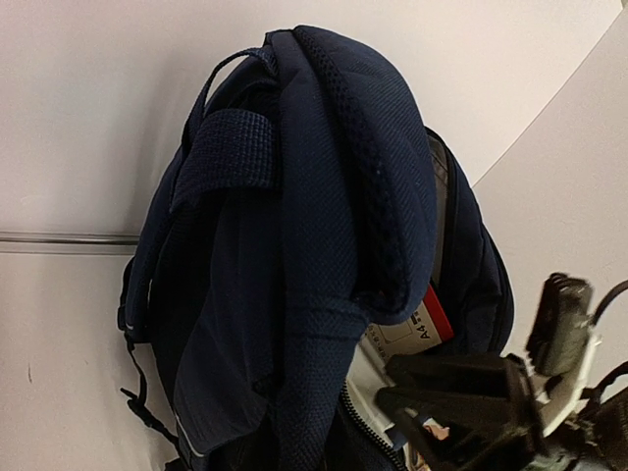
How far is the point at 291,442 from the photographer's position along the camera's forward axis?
0.207 ft

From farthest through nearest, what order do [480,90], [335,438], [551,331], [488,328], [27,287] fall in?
[480,90]
[27,287]
[488,328]
[551,331]
[335,438]

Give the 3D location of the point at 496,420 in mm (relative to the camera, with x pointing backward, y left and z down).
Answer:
(-143, -105, 105)

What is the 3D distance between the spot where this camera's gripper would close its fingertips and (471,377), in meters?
0.152

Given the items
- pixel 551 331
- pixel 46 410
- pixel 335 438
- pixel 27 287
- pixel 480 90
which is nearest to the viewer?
pixel 335 438

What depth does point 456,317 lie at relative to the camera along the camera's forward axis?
0.263m

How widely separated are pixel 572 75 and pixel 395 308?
93.7 cm

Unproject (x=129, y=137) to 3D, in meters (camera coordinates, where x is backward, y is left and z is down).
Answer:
(-0.390, 0.234, -0.121)

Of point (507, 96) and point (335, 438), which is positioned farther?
point (507, 96)

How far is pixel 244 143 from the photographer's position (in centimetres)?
9.0

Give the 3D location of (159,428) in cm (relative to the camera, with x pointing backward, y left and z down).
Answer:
(-33.9, 18.3, 24.8)

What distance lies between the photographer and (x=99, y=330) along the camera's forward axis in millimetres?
389

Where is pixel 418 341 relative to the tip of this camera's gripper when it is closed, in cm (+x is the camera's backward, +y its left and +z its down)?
(-17.8, -9.9, 4.7)

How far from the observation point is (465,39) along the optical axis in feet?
1.466

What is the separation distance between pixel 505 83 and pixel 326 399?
731mm

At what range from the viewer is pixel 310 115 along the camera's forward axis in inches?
3.53

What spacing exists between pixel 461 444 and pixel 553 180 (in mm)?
777

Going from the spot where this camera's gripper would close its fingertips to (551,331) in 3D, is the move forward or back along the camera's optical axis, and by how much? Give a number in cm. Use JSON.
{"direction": "forward", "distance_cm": 5.2}

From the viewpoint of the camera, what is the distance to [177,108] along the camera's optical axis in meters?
0.390

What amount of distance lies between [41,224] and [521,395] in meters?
0.627

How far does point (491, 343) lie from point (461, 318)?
3.5 cm

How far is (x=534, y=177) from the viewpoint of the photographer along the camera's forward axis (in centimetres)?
71.1

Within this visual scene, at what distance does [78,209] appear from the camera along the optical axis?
17.27 inches

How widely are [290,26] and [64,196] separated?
0.400 m

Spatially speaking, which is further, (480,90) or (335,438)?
(480,90)

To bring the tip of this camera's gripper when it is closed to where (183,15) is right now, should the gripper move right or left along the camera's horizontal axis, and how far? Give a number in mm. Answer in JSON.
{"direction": "left", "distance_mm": 134}

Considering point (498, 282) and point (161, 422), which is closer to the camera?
point (498, 282)
